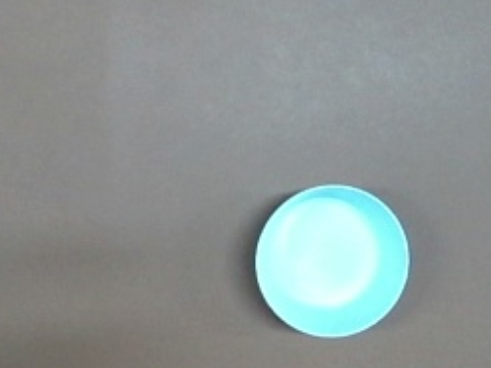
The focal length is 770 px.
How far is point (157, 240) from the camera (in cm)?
64.0
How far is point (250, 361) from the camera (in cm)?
65.1
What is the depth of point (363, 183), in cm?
63.6
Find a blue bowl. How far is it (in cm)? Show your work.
Pixel: (333, 250)
Edges: (256, 262), (408, 262)
Size in the image = 408 - 256 = 152 px
Physical size ≈ 12.1 cm
Distance = focal length · physical size / size in the image = 770 · 12.1 / 152 = 61.3 cm
